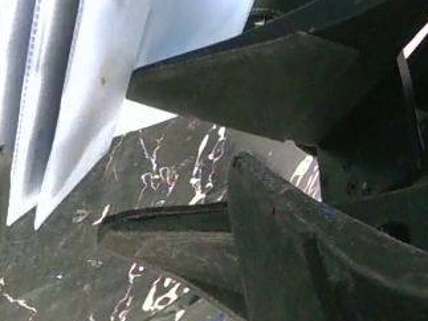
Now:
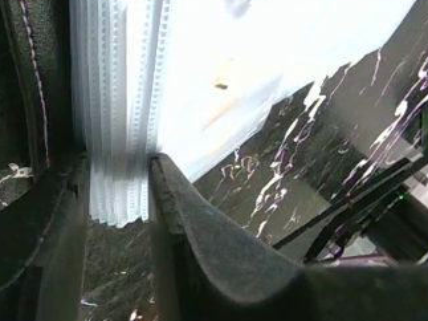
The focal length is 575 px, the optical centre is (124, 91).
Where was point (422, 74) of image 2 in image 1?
hidden
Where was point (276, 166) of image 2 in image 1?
[196, 183]
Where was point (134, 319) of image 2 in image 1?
out of view
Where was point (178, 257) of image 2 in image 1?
on the gripper
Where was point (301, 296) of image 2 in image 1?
on the gripper
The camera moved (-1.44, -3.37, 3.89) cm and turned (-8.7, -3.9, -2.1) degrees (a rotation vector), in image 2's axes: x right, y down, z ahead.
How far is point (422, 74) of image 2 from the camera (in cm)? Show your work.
Same point in image 1: hidden, so can't triangulate
Estimated depth ≈ 35.6 cm
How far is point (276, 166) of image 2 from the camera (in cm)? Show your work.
Same point in image 1: (196, 183)
Lens distortion: small
Corrected for the turn = (196, 183) rotated by (8.7, 3.9, 2.1) degrees = (233, 99)
Parallax in y = 99 - 166 = -67 px
Pixels from centre = 99 - 91 = 8 px
Depth = (focal length × move down - pixels from centre × move ahead) / parallax = (575 × (-3.37) - 8 × 3.89) / (-67) = (-1937.75 - 31.12) / (-67) = -1968.87 / (-67) = 29.4 cm
